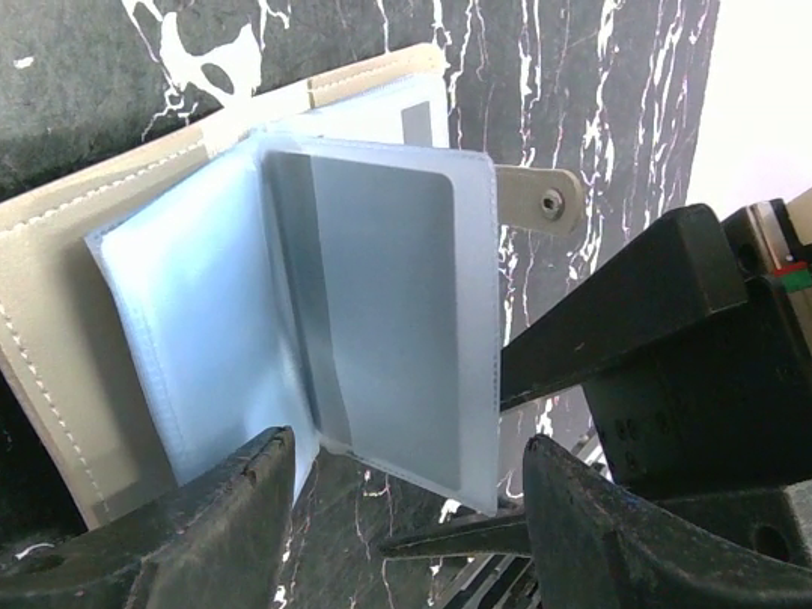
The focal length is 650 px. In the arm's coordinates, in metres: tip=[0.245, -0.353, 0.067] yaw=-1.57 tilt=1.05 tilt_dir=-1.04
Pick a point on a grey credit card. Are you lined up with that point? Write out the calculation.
Grey credit card: at (384, 302)
Going straight down, the gripper lands at: (284, 403)
Error right in the image ≈ 0.008 m
Error up in the image ≈ 0.030 m
Image right, in the arm's axes = (cos(yaw), sin(yaw)) = (cos(-1.57), sin(-1.57)) = (0.001, -1.000)
Image up, in the arm's axes = (-sin(yaw), cos(yaw)) = (1.000, 0.001)
Move = error right × image right + error up × image up = 0.008 × (0.001, -1.000) + 0.030 × (1.000, 0.001) = (0.030, -0.008) m
Target = tip + move = (0.245, -0.353) + (0.030, -0.008) = (0.275, -0.361) m
Length of the move = √(0.030² + (-0.008)²) = 0.031 m
Lined up (within 0.02 m)? 0.031 ≥ 0.02, so no
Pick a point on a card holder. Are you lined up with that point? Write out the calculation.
Card holder: at (30, 302)
Going straight down, the gripper lands at: (284, 403)
Error right in the image ≈ -0.056 m
Error up in the image ≈ 0.043 m
Image right, in the arm's axes = (cos(yaw), sin(yaw)) = (cos(-1.57), sin(-1.57)) = (0.001, -1.000)
Image up, in the arm's axes = (-sin(yaw), cos(yaw)) = (1.000, 0.001)
Move = error right × image right + error up × image up = -0.056 × (0.001, -1.000) + 0.043 × (1.000, 0.001) = (0.043, 0.056) m
Target = tip + move = (0.245, -0.353) + (0.043, 0.056) = (0.288, -0.297) m
Length of the move = √(0.043² + 0.056²) = 0.071 m
Lined up (within 0.02 m)? 0.071 ≥ 0.02, so no
